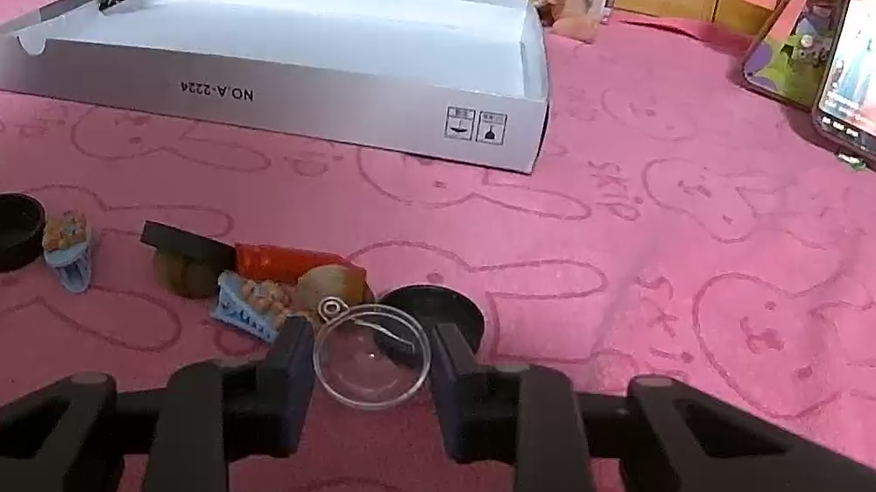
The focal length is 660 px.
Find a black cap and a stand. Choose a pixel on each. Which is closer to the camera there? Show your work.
Black cap: pixel (434, 307), depth ~ 19.7 cm
Stand: pixel (800, 24), depth ~ 42.2 cm
Depths: 19.7 < 42.2
Closer: black cap
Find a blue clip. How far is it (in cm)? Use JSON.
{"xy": [246, 307], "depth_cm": 18.3}
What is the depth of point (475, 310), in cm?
19.9
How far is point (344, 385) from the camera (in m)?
0.17
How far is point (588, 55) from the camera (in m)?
0.49
